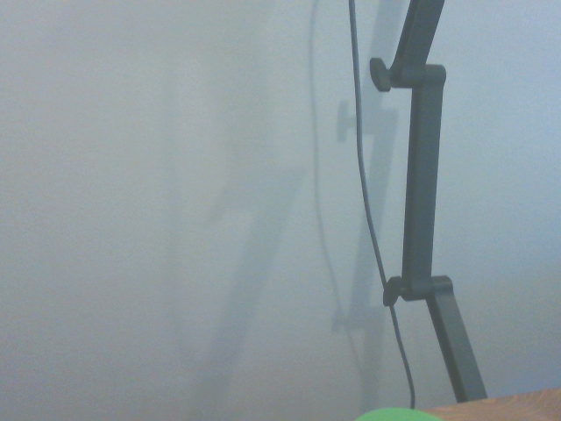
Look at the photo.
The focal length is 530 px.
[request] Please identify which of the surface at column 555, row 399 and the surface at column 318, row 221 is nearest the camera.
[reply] The surface at column 555, row 399 sits closer.
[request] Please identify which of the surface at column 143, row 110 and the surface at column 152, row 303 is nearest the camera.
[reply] The surface at column 143, row 110 sits closer.
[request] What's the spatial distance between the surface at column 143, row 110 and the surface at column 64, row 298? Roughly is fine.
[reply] My estimate is 26 cm.
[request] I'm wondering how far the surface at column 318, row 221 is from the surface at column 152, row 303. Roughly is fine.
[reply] It's about 25 cm.
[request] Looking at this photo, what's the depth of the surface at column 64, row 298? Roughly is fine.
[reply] Around 67 cm.
